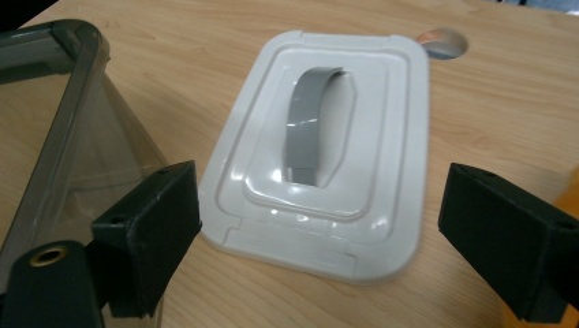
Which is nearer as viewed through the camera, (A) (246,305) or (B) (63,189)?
(B) (63,189)

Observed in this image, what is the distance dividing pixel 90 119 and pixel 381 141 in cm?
19.6

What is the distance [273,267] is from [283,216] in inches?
1.41

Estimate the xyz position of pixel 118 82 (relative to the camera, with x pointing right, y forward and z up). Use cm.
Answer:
(-19.5, 33.7, 9.2)

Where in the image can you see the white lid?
(321,144)

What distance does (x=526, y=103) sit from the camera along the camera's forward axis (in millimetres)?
249

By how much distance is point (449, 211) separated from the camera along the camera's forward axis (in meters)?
0.093

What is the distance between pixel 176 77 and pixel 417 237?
0.286 metres

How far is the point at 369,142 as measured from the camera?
0.785 ft

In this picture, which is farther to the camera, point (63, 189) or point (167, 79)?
point (167, 79)

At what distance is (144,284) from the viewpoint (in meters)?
0.066

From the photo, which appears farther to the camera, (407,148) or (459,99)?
(459,99)

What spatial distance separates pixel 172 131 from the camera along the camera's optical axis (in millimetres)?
286

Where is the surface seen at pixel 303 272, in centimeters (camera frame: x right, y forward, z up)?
(1.0, 20.4, -7.5)

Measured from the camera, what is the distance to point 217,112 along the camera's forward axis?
0.291m

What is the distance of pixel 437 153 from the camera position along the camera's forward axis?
236 millimetres

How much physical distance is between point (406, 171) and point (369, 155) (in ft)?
0.099

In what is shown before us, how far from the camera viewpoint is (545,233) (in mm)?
63
